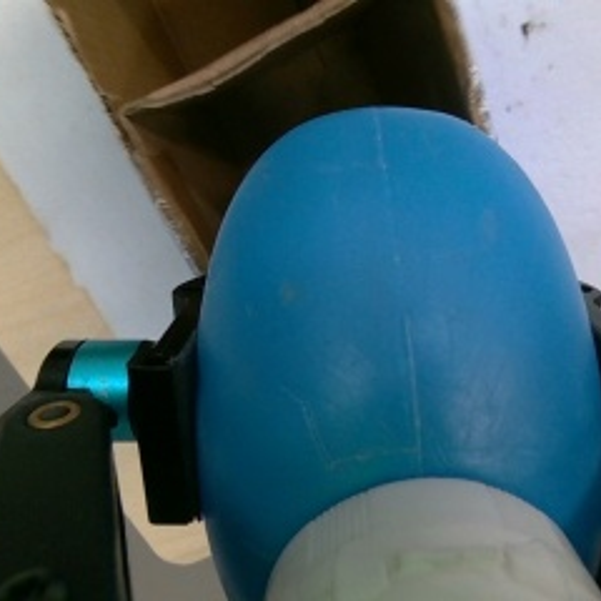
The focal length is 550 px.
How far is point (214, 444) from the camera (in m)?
0.076
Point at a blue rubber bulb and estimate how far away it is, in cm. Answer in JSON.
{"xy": [396, 351], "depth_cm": 7.0}
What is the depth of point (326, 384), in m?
0.070
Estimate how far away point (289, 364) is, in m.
0.072
